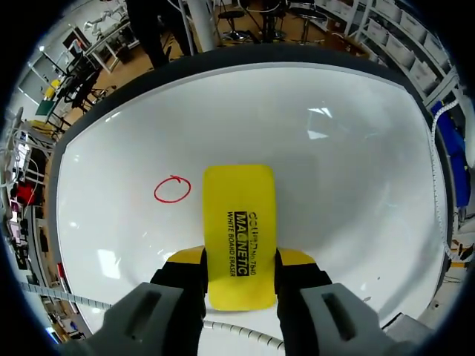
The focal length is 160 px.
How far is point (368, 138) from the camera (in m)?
0.138
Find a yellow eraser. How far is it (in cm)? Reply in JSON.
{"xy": [238, 192], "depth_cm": 9.2}
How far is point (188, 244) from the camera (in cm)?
13.0
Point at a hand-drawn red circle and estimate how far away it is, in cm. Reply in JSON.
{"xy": [177, 178], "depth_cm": 14.5}
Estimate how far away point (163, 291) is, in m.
0.048
